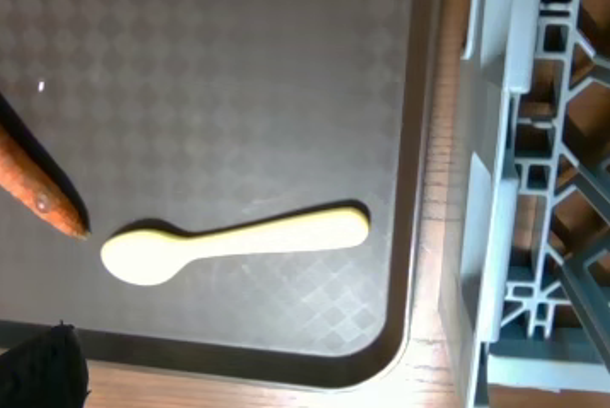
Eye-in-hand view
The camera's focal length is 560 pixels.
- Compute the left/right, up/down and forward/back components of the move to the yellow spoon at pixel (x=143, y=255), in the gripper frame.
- Left: 11.8 cm, down: 10.8 cm, forward: 19.8 cm.
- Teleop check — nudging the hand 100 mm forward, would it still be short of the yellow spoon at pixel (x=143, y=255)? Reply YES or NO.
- YES.
